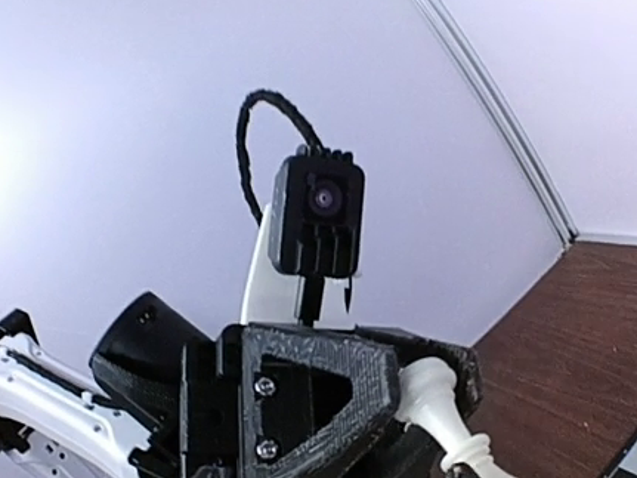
What's the range from the camera to pixel (x=368, y=298)? Tell me briefly.
Answer: Maybe 73.7 cm.
distance from camera to pixel (x=513, y=292)? Tell me briefly.
Answer: Approximately 81.0 cm.
How far into the scene is pixel (x=189, y=382), counting from the camera? Tell me briefly.
Answer: Maybe 17.7 cm.
How far from the camera would you say pixel (x=166, y=3) is? Tell me briefly.
Answer: That's 64.0 cm.
Please tell me the depth of pixel (x=500, y=249) as seen from the camera. Tell me briefly.
Answer: Around 79.8 cm.
